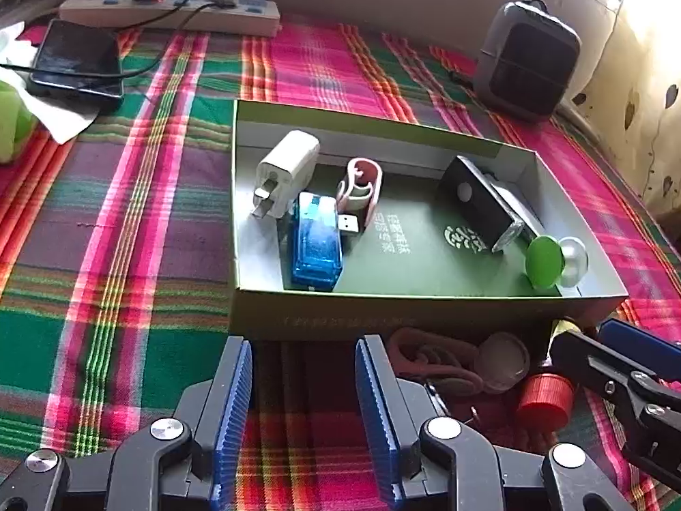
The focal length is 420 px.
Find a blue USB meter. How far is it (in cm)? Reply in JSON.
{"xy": [318, 252], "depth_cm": 19.8}
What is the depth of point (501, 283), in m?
0.235
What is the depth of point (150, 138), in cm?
25.8
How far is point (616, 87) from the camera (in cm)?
53.7
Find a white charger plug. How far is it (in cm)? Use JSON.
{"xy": [284, 174], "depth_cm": 20.9}
